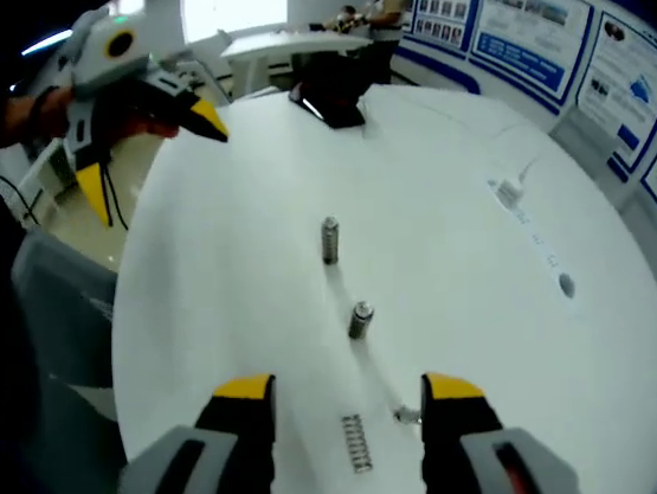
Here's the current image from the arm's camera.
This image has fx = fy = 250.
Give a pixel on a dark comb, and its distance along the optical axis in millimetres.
not found
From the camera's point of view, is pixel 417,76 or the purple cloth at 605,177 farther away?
not in view
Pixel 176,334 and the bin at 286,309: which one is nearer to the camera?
bin not found
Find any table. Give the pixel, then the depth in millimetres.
463,276, 244 mm
